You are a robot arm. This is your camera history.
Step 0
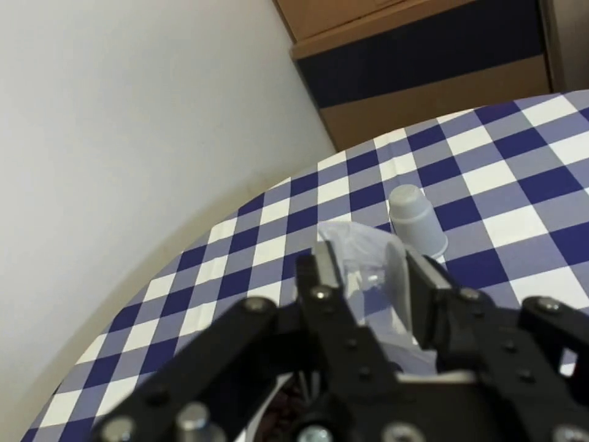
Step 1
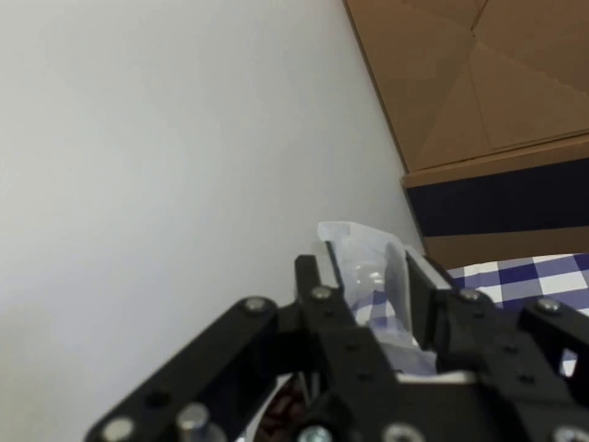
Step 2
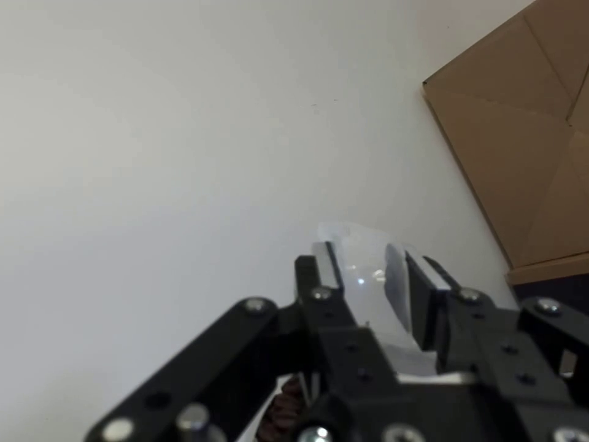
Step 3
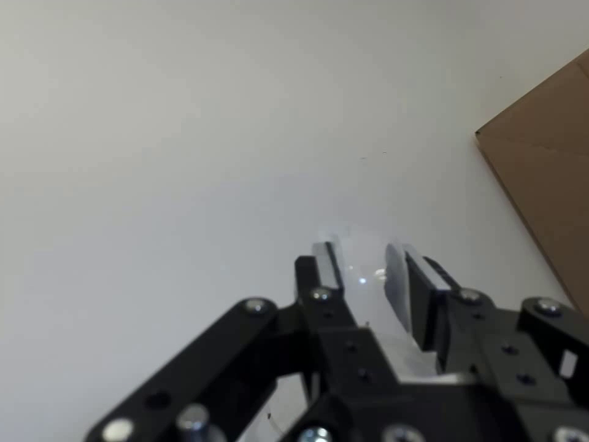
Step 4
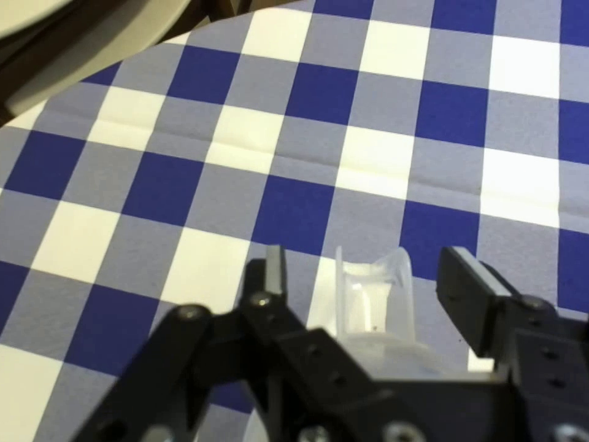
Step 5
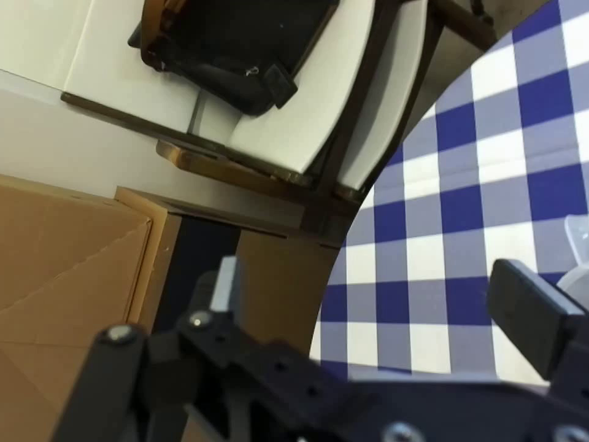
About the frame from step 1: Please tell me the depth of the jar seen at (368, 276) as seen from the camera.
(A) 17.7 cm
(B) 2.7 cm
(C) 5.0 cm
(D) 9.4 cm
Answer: A
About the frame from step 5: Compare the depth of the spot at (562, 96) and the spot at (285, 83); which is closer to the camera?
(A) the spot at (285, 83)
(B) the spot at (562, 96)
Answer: B
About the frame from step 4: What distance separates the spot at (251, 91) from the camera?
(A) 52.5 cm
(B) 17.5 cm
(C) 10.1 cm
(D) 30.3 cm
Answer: D
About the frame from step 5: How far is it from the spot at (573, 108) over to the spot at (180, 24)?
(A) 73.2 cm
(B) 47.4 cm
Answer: A
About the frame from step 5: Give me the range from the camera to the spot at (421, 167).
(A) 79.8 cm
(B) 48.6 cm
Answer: B
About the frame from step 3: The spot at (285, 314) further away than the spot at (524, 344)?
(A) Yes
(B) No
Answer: A
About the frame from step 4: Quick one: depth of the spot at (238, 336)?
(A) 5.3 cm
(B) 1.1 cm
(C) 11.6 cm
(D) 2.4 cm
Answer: C
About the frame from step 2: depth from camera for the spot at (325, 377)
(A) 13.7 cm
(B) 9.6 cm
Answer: B
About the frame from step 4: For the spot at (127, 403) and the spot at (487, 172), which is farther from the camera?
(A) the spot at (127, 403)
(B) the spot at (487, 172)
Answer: B
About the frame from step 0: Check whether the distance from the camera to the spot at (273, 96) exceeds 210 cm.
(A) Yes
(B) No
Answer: B
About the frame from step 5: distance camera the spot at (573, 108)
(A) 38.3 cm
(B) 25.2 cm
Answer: A
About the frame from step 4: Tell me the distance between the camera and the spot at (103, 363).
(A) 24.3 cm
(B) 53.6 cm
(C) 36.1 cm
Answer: A
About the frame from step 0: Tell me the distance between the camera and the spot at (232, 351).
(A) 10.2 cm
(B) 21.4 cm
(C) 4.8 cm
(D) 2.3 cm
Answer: A
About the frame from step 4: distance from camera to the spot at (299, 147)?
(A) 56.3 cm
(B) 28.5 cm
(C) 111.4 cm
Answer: B
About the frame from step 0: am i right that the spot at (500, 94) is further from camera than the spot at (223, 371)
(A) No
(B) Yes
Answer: B
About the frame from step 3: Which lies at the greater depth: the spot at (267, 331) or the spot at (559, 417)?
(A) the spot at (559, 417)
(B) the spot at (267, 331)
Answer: B
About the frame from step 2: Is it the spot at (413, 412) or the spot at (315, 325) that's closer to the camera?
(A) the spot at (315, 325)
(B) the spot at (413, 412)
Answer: B
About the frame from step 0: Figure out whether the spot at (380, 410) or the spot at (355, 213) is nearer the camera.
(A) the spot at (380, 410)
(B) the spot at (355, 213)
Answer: A
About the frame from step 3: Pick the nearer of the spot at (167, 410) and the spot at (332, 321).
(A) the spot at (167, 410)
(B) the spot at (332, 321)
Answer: A
